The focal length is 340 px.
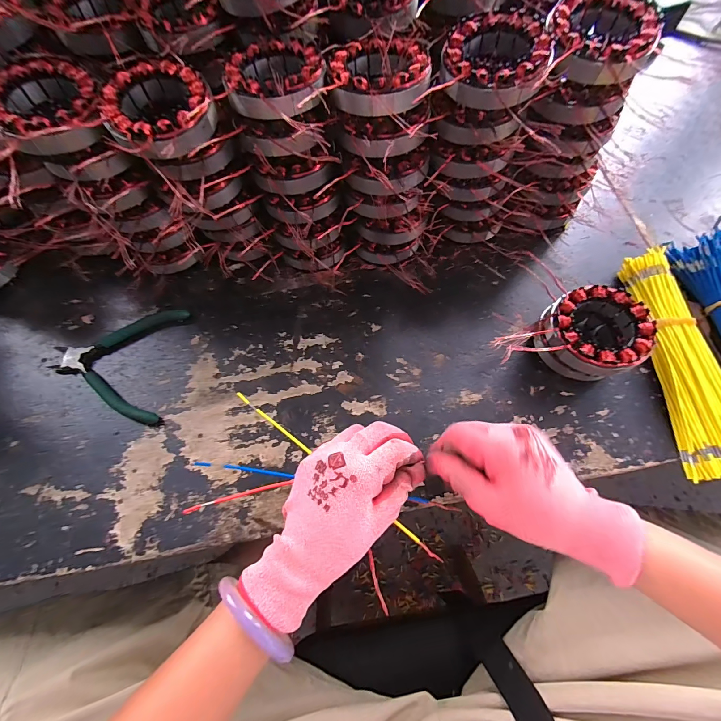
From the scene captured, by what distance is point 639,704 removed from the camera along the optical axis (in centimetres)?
30.4

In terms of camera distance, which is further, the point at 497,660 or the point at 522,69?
the point at 497,660

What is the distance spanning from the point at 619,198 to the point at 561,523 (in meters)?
0.451

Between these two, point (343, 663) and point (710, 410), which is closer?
point (710, 410)

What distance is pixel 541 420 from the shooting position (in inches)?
13.53

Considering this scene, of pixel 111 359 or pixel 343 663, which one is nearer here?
pixel 111 359

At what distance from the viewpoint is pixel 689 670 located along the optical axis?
0.305m

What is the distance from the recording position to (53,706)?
28.4 cm

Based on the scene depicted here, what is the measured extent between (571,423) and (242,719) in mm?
423

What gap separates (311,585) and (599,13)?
20.47 inches

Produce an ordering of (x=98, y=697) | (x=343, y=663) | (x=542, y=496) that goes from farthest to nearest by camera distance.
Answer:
1. (x=343, y=663)
2. (x=98, y=697)
3. (x=542, y=496)

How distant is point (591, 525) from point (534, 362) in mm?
185

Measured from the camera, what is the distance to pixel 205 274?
1.417ft

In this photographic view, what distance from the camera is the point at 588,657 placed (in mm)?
339

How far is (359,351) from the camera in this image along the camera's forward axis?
1.262ft

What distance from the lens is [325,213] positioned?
1.248ft

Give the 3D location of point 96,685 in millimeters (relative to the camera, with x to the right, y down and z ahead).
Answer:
(-237, 292, 307)

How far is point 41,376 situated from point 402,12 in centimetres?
52.3

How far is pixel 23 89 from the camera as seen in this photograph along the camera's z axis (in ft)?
0.934

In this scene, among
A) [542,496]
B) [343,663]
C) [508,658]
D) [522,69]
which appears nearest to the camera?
[542,496]

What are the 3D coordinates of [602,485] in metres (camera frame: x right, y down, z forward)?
(0.568, 0.295, 0.802)

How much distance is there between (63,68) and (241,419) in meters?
0.340

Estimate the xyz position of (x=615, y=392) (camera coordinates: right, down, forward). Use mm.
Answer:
(263, 33, 353)
